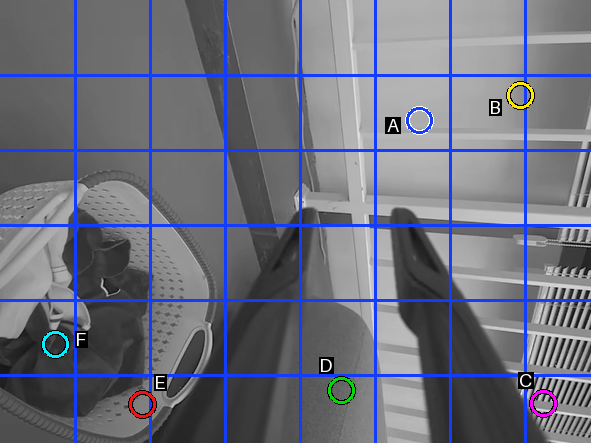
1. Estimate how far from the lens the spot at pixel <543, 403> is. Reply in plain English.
Its depth is about 1.151 m.
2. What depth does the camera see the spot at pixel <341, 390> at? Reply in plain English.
It's about 0.633 m away.
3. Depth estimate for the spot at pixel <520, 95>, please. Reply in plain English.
Around 0.856 m.
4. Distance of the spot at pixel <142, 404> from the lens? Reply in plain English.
Estimated at 0.461 m.
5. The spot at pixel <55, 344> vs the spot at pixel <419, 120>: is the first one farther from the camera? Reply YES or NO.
NO.
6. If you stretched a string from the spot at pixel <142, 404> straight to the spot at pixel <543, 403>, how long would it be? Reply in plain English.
Around 1.274 m.
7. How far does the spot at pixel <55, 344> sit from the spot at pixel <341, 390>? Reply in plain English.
The distance is about 0.424 m.
